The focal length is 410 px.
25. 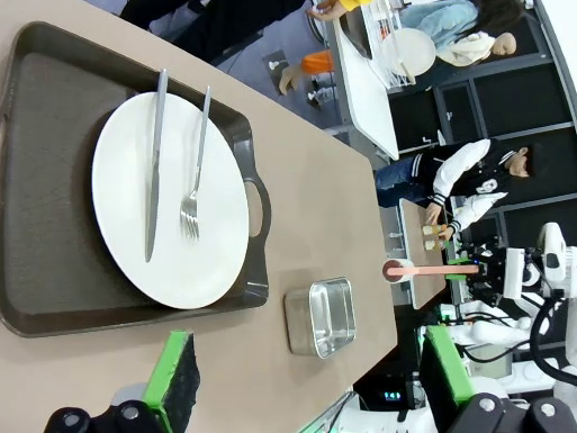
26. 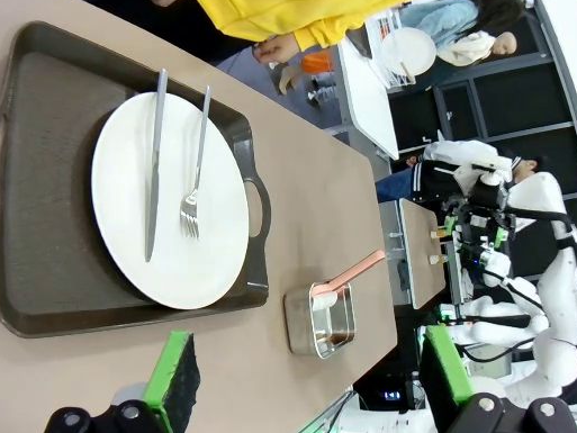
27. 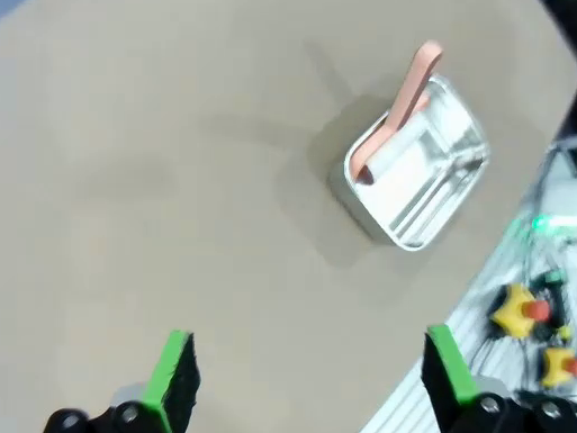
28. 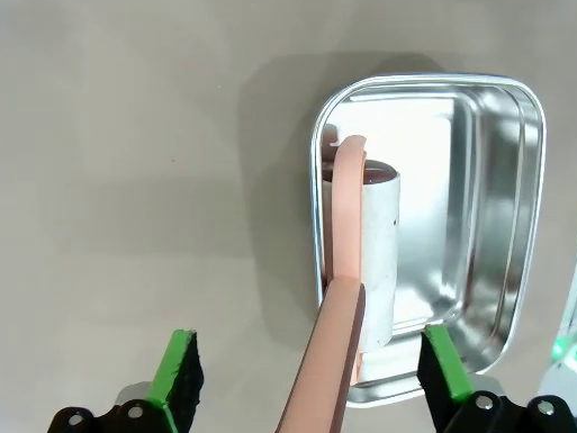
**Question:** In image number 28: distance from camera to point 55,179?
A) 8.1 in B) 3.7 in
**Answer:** A

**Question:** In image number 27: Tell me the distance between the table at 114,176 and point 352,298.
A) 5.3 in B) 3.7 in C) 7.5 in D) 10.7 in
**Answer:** D

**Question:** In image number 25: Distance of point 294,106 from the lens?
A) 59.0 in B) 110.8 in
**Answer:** B

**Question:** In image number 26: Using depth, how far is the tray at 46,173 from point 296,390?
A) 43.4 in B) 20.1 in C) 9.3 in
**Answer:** B

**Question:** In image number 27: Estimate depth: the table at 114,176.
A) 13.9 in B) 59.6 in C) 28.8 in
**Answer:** A

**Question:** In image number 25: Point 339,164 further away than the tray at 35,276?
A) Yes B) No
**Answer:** A

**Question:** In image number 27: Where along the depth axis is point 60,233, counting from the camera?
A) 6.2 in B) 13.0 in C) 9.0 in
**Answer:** B

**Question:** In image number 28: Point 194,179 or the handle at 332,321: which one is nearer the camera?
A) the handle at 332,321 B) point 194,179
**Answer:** A

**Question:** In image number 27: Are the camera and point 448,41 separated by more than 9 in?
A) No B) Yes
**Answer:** B

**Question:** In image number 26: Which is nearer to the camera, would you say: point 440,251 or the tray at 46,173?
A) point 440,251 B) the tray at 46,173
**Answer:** B

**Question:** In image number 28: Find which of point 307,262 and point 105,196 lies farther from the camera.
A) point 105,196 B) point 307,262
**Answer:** B

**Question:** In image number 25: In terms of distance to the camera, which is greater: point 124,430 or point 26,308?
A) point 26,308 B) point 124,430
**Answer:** A

